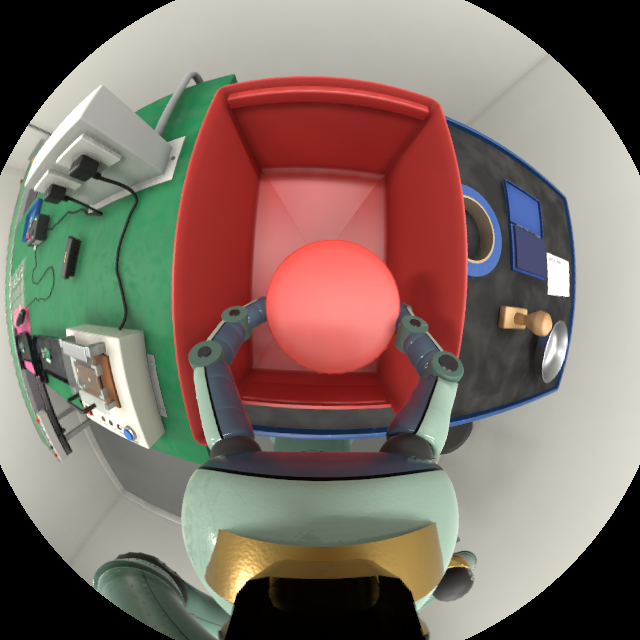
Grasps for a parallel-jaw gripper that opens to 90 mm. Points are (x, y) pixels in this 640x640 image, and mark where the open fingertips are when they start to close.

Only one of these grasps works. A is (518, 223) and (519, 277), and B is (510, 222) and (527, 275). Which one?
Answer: A

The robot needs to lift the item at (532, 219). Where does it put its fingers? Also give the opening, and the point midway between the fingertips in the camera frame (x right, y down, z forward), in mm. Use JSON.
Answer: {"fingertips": [[525, 225], [531, 281]], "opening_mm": 90, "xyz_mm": [333, -106, 206]}

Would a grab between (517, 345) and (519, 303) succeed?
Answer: No

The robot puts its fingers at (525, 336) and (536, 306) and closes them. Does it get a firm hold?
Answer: Yes

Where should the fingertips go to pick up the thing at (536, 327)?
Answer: [[529, 341], [534, 301]]

